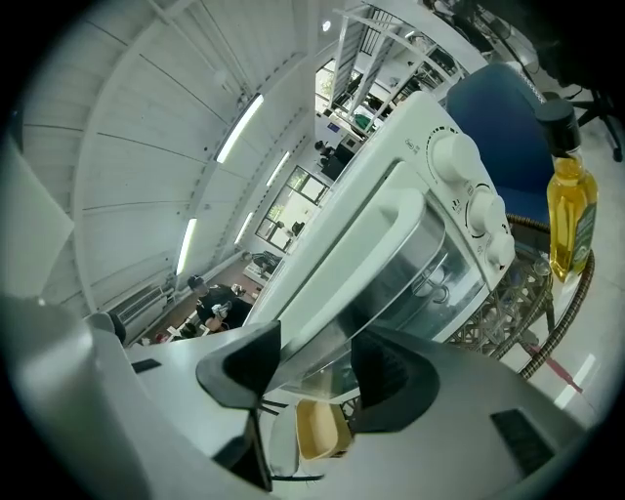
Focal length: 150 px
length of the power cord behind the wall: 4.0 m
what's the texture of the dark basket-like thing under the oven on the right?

an open, woven-looking lattice

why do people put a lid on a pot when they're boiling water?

it keeps the heat in so the water boils faster.

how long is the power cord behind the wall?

the power cord behind the wall is 4.0 m long.

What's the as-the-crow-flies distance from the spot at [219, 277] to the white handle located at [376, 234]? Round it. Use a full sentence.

The vector from the spot at [219, 277] to the white handle located at [376, 234] has a length of 4.9 metres.

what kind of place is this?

a large indoor workspace or lab

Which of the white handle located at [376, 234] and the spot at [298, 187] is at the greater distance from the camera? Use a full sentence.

Of the white handle located at [376, 234] and the spot at [298, 187], the more distant from the viewpoint is the spot at [298, 187].

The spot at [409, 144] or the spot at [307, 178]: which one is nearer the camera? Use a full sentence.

Of the spot at [409, 144] and the spot at [307, 178], the one in front from the camera's view is the spot at [409, 144].

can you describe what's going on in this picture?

a gripper with dark fingers is in front of a white countertop oven, seen at a tilt through a fisheye lens. a bottle of yellow liquid stands off to the right near a blue chair. behind it all is a big bright room with people and long ceiling lights.

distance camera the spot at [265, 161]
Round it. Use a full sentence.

The distance between the lens and the spot at [265, 161] is 3.8 metres.

